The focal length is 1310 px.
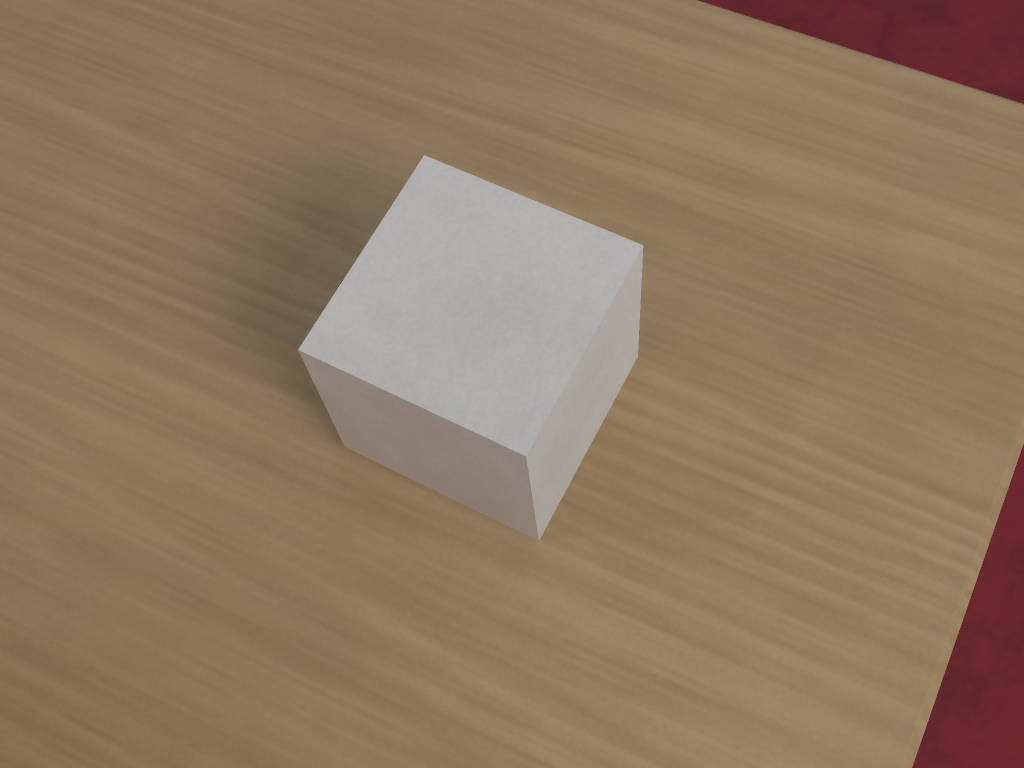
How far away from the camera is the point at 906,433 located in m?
0.237

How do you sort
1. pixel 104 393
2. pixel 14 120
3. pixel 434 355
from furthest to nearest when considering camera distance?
pixel 14 120 > pixel 104 393 > pixel 434 355

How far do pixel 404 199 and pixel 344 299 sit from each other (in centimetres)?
2.1

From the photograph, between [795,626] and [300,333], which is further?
[300,333]

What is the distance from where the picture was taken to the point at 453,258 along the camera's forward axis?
0.693ft

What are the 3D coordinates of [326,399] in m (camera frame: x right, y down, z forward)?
(-0.031, 0.003, 0.222)

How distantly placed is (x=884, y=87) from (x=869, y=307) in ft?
0.169

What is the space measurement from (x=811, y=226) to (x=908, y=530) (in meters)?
0.063

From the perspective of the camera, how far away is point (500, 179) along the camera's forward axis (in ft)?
0.870

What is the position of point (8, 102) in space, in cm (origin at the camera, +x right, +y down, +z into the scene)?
(-10.8, -6.1, 28.2)

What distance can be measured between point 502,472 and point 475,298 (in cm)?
2.8

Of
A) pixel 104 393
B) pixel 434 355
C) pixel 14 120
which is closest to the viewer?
pixel 434 355

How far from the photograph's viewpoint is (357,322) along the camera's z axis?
20.7 cm

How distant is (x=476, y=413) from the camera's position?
0.199 meters

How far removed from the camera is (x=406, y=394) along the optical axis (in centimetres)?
20.1

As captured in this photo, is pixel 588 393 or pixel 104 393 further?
pixel 104 393

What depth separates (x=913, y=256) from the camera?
0.252 meters

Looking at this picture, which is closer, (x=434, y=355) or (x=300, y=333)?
(x=434, y=355)

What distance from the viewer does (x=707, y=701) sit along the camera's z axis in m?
0.219

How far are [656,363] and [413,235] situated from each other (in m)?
0.058

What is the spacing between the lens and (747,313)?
0.816 ft

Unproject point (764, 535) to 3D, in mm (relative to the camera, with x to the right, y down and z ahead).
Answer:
(44, 27, 230)

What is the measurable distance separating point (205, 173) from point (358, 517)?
0.084 m
